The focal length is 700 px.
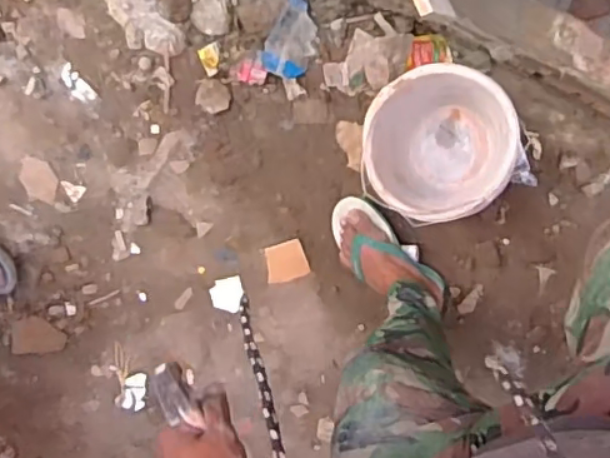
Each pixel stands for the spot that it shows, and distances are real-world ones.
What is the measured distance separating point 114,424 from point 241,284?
411 millimetres

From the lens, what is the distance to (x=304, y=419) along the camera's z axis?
1.46 m

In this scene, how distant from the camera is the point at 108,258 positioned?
4.743 ft

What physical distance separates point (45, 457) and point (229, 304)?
52.7cm

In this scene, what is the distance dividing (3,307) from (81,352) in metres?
0.18

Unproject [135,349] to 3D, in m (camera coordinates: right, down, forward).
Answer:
(-0.352, 0.251, 1.469)

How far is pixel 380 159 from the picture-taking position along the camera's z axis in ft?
3.97

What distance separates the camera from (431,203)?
119.6 centimetres

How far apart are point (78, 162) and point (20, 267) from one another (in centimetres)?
24.4

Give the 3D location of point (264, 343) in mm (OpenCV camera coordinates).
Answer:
(-83, 234, 1434)

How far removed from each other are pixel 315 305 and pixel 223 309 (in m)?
0.19

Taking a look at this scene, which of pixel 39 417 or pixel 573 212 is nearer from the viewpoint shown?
pixel 573 212

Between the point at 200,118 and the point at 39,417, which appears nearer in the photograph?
the point at 200,118

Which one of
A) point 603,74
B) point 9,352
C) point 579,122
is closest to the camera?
point 603,74

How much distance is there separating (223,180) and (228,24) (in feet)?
0.97

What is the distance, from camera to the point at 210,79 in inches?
53.13

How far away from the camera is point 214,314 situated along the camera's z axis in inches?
56.12

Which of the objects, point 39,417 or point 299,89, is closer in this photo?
point 299,89

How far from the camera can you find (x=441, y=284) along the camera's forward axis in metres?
1.38

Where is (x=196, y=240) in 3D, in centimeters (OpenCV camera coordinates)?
(-21.6, 2.4, 140.5)

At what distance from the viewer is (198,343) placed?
4.721 feet

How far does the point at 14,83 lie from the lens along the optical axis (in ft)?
4.55

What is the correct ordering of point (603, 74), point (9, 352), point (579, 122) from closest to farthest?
point (603, 74), point (579, 122), point (9, 352)
